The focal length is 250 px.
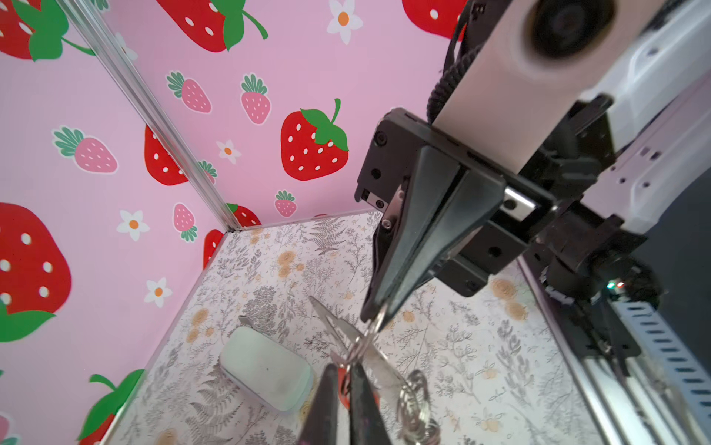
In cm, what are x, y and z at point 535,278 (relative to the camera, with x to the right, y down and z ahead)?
(31.8, 6.9, 41.4)

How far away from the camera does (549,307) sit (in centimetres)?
38.1

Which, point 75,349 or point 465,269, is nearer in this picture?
point 465,269

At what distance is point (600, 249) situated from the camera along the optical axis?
288mm

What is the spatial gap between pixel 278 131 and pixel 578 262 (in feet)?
1.939

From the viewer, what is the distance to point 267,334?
0.477 metres

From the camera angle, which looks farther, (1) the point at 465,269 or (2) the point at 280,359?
(2) the point at 280,359

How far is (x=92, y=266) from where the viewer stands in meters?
0.457

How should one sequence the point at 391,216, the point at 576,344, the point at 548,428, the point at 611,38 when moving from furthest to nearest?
1. the point at 576,344
2. the point at 548,428
3. the point at 391,216
4. the point at 611,38

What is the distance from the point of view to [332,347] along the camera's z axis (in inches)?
16.83

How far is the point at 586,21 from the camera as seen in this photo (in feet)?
0.254

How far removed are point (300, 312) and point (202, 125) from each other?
48.1 cm

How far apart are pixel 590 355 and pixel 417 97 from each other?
0.486 meters

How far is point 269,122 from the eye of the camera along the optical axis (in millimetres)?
582

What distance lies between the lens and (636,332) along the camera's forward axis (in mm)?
332

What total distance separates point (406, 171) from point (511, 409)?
1.131ft

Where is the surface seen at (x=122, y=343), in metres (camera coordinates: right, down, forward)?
(-0.435, 0.199, 0.486)

